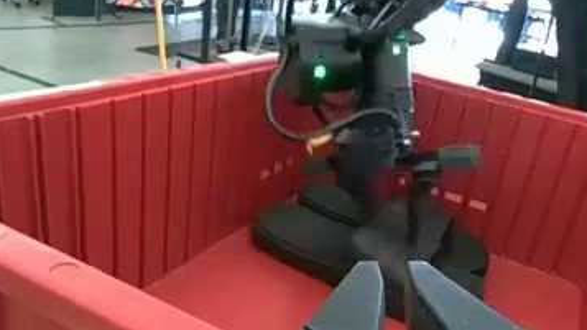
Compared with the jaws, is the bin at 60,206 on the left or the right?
left
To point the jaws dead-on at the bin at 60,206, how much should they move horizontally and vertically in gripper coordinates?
left: 20.6 centimeters, down: 8.2 centimeters
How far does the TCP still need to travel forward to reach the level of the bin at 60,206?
24.0 centimeters
